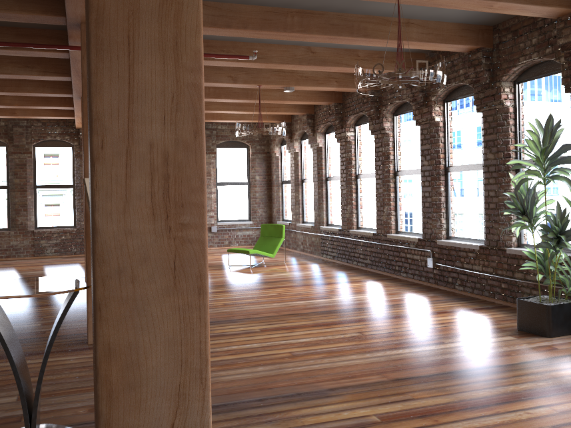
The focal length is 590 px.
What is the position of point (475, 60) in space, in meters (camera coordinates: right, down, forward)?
(2.33, -1.88, 7.17)

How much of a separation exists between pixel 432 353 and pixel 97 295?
4135 millimetres

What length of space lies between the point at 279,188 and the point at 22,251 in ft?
21.0

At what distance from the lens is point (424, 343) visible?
17.8ft

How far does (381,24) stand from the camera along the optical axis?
661 cm

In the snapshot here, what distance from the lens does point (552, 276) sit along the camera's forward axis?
19.3 ft

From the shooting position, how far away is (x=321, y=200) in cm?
1269

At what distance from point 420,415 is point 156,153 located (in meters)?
2.87

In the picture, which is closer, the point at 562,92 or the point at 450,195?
the point at 562,92

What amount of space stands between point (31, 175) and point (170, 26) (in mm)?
13773

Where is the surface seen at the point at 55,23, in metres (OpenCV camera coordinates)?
(-2.25, -1.87, 5.73)

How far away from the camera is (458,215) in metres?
8.26

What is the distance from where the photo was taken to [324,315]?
6805 millimetres

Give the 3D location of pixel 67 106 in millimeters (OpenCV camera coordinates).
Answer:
(-4094, -2029, 11036)

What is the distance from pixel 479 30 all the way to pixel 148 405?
264 inches

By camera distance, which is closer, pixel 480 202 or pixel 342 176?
pixel 480 202

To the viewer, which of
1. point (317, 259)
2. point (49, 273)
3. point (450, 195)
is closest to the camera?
point (450, 195)

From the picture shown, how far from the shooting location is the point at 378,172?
33.1ft

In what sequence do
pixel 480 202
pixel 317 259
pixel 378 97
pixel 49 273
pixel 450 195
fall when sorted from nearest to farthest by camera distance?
pixel 480 202 < pixel 450 195 < pixel 378 97 < pixel 49 273 < pixel 317 259

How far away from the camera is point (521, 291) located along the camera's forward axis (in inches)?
272

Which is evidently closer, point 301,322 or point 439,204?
point 301,322

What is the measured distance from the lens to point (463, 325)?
612cm

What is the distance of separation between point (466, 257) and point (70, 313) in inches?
201
